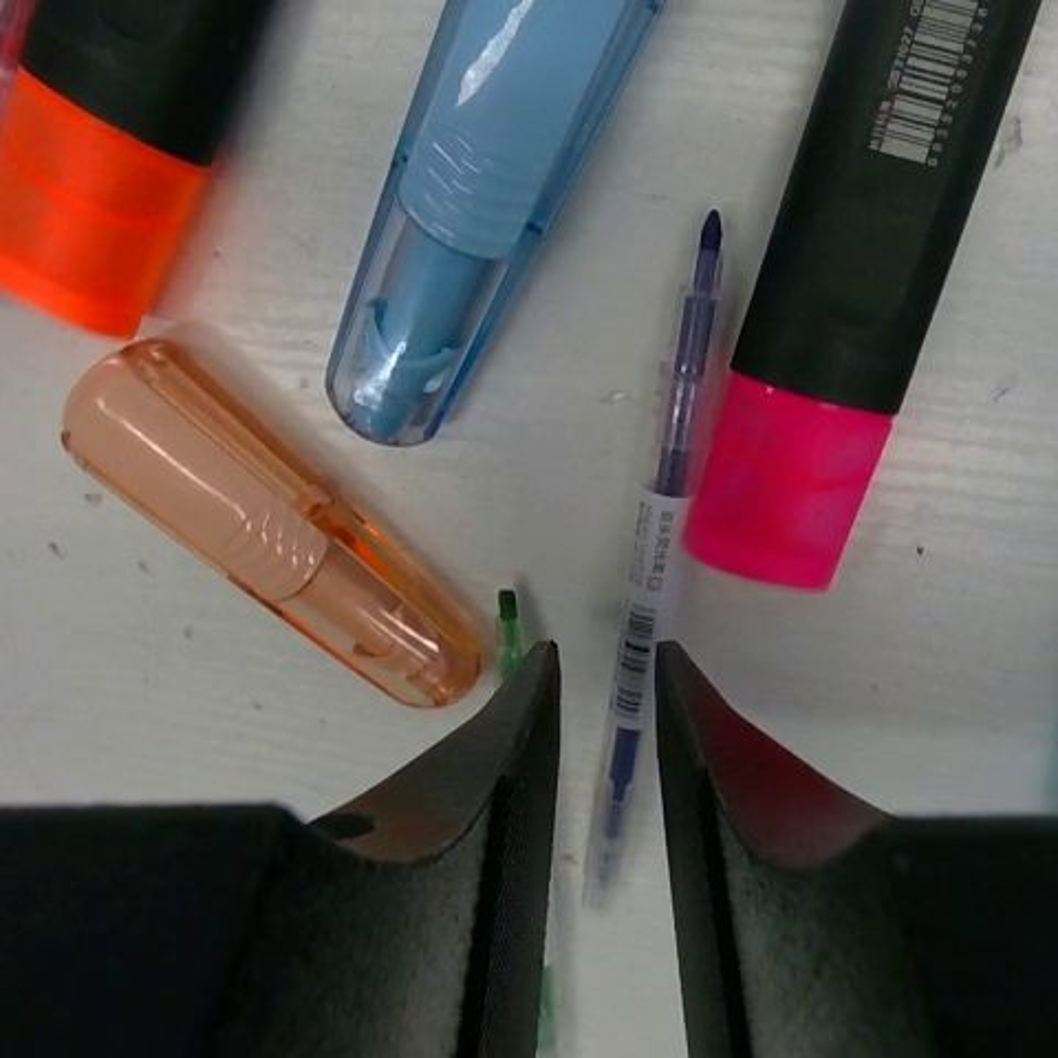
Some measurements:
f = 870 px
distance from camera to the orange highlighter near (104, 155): 12.4 cm
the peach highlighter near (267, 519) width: 2.5 cm
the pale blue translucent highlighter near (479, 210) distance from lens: 12.5 cm
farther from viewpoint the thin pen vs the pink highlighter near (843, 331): the thin pen
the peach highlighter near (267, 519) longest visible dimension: 8.5 cm
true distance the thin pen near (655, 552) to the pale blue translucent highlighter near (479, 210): 6.3 cm
